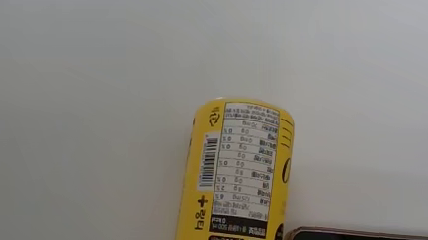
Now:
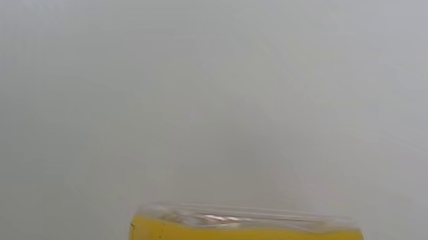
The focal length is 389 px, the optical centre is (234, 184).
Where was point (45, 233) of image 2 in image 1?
[167, 98]
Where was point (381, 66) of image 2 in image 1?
[383, 8]
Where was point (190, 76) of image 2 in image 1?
[254, 6]
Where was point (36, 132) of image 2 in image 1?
[159, 35]
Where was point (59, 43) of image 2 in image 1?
out of view
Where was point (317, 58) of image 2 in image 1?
[339, 0]
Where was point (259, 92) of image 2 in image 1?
[300, 20]
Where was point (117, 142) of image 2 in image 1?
[209, 45]
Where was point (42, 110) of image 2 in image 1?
[162, 21]
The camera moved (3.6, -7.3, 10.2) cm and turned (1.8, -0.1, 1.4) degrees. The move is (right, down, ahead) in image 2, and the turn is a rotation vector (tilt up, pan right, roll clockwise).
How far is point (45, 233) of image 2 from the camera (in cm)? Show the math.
Same point in image 1: (167, 98)
Lens distortion: small
With the camera's turn undone = (167, 98) rotated by (-1.8, 0.1, -1.4) degrees = (166, 112)
Disparity in x = 166 − 45 = 121 px
Pixels from centre = 166 − 234 = -68 px
Depth = (focal length × move right − pixels from centre × move ahead) / disparity = (389 × 3.6 − (-68) × 10.2) / 121 = (1400.4 − (-693.6)) / 121 = 2094 / 121 = 17.3 cm
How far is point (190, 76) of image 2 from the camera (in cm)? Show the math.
Same point in image 1: (254, 6)
Lens distortion: small
With the camera's turn undone = (254, 6) rotated by (-1.8, 0.1, -1.4) degrees = (250, 20)
Disparity in x = 250 − 190 = 60 px
Pixels from centre = 250 − 234 = 16 px
Depth = (focal length × move right − pixels from centre × move ahead) / disparity = (389 × 3.6 − 16 × 10.2) / 60 = (1400.4 − 163.2) / 60 = 1237.2 / 60 = 20.6 cm
